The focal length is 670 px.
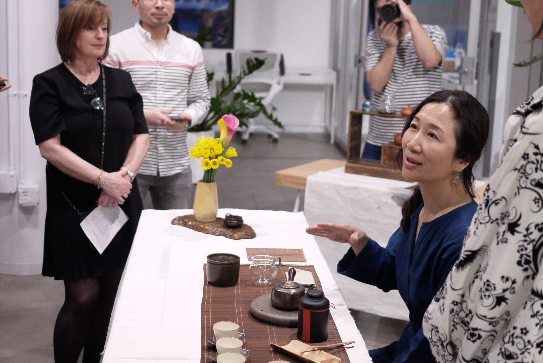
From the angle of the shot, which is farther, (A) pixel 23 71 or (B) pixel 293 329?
(A) pixel 23 71

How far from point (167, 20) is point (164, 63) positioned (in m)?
0.18

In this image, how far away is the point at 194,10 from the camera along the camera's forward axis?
9021mm

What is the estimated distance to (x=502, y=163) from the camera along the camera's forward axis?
3.18ft

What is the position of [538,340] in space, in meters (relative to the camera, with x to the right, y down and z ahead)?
(0.38, 0.22, 0.97)

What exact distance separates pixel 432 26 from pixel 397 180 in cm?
78

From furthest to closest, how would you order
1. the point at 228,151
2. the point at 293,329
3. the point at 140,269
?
the point at 228,151, the point at 140,269, the point at 293,329

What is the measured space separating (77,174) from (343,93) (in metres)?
5.68

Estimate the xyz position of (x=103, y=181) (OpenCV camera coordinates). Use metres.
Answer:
(-0.55, 0.00, 2.22)

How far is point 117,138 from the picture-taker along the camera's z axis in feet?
7.61

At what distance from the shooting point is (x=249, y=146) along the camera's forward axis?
24.9 feet

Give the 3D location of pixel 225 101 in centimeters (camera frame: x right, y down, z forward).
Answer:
(-33, -56, 471)

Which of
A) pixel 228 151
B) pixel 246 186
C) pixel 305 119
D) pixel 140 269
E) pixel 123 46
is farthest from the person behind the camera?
pixel 305 119

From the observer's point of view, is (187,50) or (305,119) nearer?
(187,50)

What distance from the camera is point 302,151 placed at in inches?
293

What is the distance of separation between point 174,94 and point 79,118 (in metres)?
0.66

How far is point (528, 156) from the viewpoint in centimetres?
94

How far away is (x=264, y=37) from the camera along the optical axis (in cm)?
869

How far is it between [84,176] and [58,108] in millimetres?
246

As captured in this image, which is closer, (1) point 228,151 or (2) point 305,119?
(1) point 228,151

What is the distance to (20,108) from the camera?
131 inches

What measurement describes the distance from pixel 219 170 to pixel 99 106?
4523mm

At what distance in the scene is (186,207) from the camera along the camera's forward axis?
117 inches
